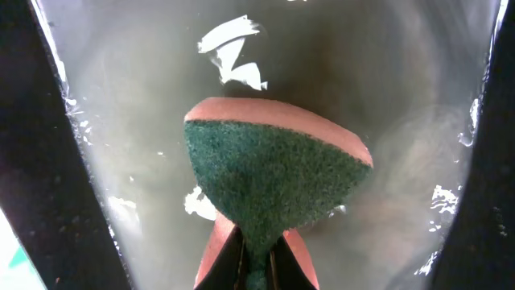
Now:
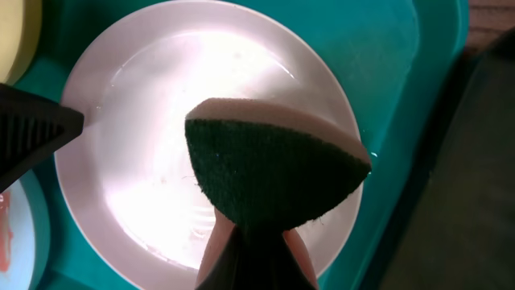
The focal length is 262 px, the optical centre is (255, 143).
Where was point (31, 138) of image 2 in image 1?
moved
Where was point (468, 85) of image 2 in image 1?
out of view
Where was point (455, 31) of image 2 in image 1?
out of view
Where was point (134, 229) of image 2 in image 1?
out of view
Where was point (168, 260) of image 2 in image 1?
out of view
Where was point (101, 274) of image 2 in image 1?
out of view
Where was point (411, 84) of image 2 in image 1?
out of view
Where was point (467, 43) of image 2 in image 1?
out of view
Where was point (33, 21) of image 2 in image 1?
out of view
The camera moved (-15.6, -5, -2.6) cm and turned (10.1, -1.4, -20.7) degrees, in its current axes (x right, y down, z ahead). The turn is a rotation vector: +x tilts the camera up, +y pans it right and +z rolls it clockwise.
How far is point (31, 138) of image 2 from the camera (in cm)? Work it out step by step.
Match in image 1: it moved, so can't triangulate
Depth by eye ≈ 13.7 cm
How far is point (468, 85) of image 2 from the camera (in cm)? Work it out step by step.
Match in image 1: out of view, so can't triangulate
Depth by eye ≈ 13.1 cm
